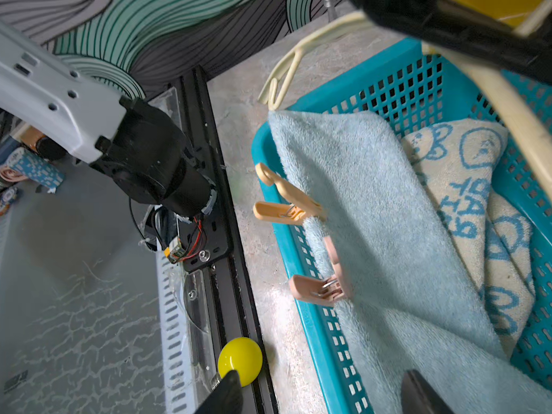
Operator: In photo terms, if a rope tied to the light-blue towel seen at (381, 246) is pulled leftwards, does the light-blue towel seen at (381, 246) move toward the centre or away from the centre?
Robot: toward the centre
Operator: Scanning this photo from top to bottom, which of the pink clothespin seen at (311, 290) or the orange clothespin seen at (298, 198) do you reach last?
Robot: the pink clothespin
Operator: If I pad the canvas so the light-blue towel seen at (381, 246) ends up centred, which side needs the extra padding, right or left?
Robot: right
